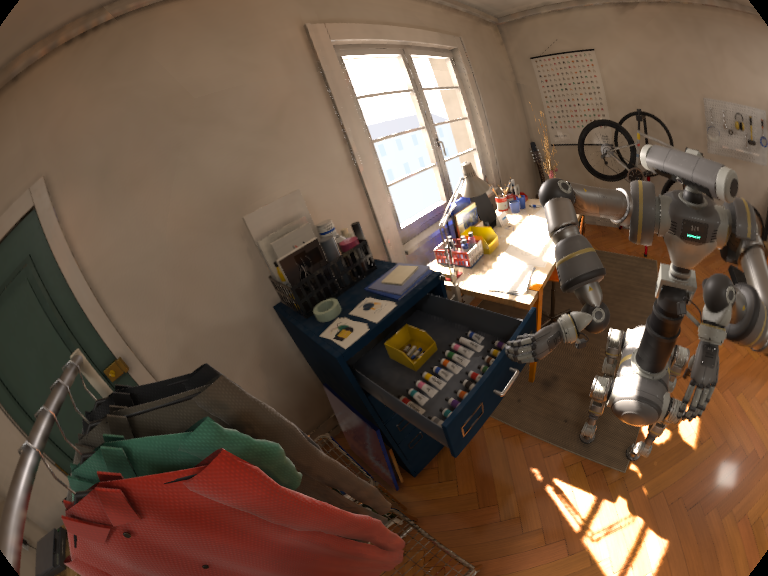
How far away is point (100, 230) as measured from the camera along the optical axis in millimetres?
716

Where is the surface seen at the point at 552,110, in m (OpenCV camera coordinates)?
(2.082, -2.193, 2.534)

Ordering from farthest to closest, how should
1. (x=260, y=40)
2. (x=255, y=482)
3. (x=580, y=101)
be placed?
1. (x=580, y=101)
2. (x=260, y=40)
3. (x=255, y=482)

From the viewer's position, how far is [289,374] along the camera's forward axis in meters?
1.460

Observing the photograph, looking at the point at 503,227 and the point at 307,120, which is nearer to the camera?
the point at 307,120

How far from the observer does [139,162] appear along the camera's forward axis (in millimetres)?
773

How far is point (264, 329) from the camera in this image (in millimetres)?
1325

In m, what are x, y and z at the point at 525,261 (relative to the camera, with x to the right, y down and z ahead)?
(0.809, -0.151, 1.458)

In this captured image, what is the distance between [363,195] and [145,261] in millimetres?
1202

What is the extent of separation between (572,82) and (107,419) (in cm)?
413.6

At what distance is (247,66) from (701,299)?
3682 millimetres

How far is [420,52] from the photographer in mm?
1664

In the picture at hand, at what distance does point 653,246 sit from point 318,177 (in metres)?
3.515

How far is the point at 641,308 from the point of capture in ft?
5.308

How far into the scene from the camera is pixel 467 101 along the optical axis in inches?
83.91

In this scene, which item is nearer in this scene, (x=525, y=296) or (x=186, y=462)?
(x=186, y=462)

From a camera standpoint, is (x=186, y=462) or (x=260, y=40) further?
(x=260, y=40)

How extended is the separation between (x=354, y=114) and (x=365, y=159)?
11.05 inches

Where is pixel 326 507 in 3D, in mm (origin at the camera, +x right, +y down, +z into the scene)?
(-95, 362, 356)

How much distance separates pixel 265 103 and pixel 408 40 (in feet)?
4.100

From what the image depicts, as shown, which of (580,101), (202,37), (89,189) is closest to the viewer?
(89,189)

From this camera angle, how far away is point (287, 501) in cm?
29.7

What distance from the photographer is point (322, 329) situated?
0.992m
